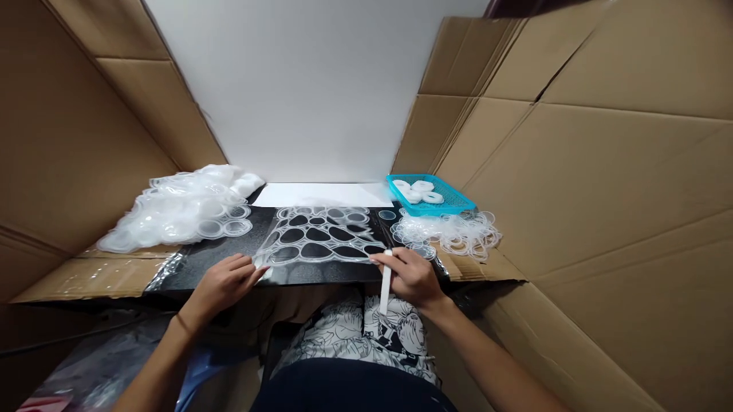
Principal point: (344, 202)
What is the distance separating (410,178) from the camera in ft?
2.309

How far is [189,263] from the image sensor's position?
39.2cm

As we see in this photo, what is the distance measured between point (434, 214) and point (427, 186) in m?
0.198

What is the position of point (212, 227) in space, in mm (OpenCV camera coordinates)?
(-328, 82, 445)

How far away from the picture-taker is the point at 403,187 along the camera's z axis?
0.662 metres

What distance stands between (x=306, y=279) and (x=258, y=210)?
1.039ft

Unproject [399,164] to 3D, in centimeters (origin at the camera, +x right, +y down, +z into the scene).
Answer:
(20.9, -19.2, 67.8)

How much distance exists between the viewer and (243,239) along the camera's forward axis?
18.06 inches

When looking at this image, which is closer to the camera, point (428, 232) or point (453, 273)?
point (453, 273)

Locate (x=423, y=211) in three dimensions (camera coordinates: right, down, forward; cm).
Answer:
(24.1, 3.7, 54.7)

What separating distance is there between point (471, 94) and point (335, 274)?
714 millimetres

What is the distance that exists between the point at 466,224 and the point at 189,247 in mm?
730

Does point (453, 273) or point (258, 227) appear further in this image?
point (258, 227)

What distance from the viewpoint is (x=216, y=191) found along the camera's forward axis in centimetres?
47.5

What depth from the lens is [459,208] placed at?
0.562m

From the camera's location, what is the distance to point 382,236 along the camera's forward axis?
49.8cm

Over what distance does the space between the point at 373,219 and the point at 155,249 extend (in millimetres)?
536

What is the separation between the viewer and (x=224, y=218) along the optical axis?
18.79 inches

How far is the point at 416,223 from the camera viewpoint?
0.521m

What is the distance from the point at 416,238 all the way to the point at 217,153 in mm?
693
